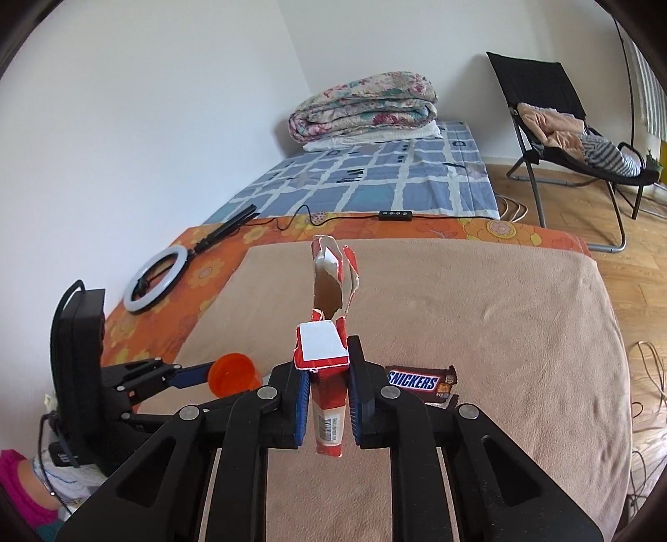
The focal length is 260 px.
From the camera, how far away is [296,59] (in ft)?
4.13

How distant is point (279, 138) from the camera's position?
4.134 ft

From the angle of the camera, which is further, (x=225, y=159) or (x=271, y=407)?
(x=225, y=159)

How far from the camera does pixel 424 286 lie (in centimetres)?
33.8

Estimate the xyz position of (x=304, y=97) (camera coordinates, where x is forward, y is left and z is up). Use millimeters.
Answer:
(1384, 160, 1183)

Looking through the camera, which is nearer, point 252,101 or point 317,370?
point 317,370

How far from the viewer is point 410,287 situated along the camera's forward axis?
0.34 meters

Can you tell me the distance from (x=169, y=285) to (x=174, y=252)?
0.15 m

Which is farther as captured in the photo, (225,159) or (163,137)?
(225,159)

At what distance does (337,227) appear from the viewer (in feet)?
1.74

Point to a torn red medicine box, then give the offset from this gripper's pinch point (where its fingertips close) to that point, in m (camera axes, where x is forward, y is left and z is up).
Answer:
(327, 375), offset (-0.032, 0.001, -0.003)

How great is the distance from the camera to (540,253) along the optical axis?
0.31m

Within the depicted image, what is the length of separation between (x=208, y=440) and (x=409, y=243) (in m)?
0.39

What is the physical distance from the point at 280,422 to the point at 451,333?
0.858 ft

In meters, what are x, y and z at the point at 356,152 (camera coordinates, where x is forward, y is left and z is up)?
(1.009, -0.121, 0.535)

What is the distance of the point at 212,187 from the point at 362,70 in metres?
1.22

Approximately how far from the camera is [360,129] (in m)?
1.07

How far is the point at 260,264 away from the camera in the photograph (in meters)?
0.48
